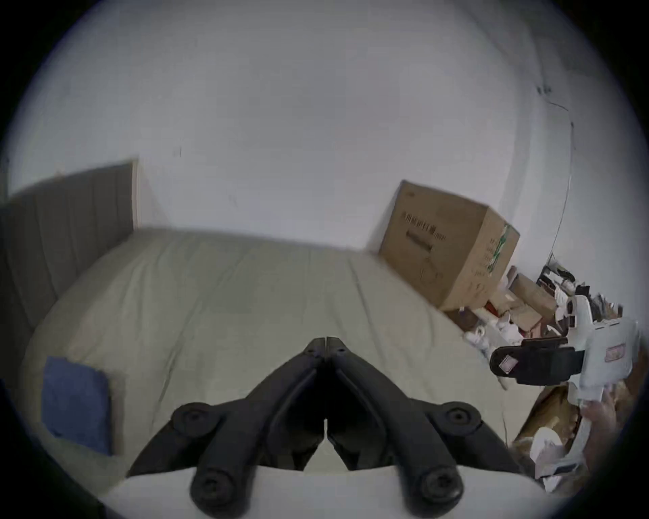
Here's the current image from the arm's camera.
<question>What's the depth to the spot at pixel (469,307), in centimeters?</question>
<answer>It's 81.4 centimeters away.</answer>
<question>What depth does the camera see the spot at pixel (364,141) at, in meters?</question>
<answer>Somewhere near 0.888 meters.</answer>
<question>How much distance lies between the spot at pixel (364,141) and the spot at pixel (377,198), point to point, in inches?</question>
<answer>Just about 13.4 inches.</answer>
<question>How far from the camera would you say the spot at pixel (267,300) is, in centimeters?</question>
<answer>It's 55.3 centimeters away.</answer>
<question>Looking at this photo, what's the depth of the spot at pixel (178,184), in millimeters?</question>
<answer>735 millimeters, roughly.</answer>
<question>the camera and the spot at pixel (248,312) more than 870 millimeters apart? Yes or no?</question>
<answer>No.</answer>
